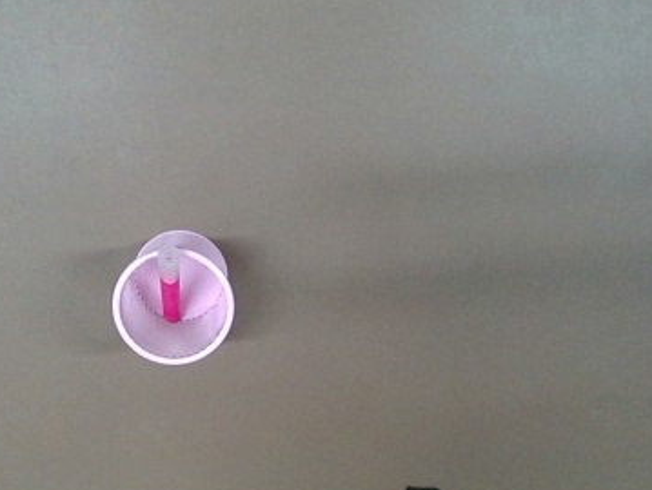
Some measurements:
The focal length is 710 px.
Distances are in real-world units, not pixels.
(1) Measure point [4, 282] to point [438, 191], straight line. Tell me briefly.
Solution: approx 0.388m
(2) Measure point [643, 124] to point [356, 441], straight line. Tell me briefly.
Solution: approx 0.379m
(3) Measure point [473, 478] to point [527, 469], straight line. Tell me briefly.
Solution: approx 0.053m
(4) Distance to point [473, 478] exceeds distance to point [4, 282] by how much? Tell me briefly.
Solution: 0.101m farther.
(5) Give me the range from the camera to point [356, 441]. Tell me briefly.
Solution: Estimated at 0.664m.
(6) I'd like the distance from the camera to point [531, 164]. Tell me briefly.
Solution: It's roughly 0.638m from the lens.
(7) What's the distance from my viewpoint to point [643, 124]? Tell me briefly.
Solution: Maybe 0.646m.
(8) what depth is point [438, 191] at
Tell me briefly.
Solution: Around 0.630m.
